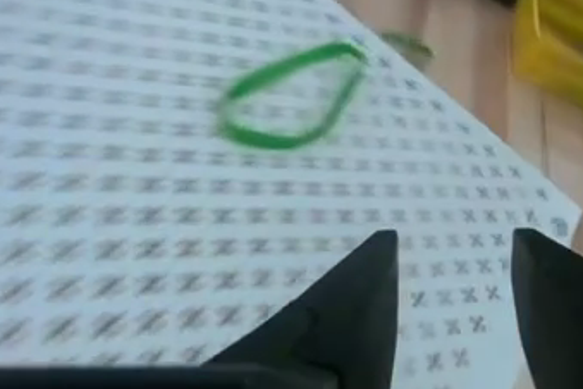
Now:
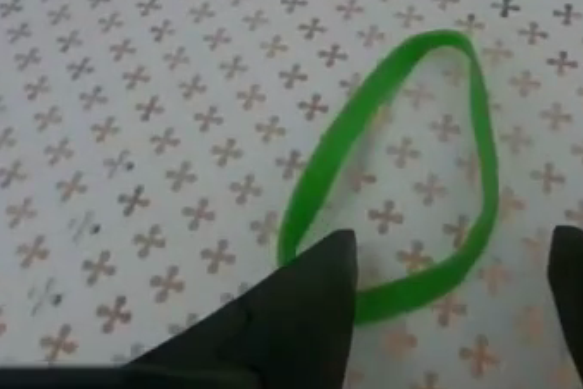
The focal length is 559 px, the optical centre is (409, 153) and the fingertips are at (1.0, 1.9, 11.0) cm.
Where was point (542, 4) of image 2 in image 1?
[403, 74]
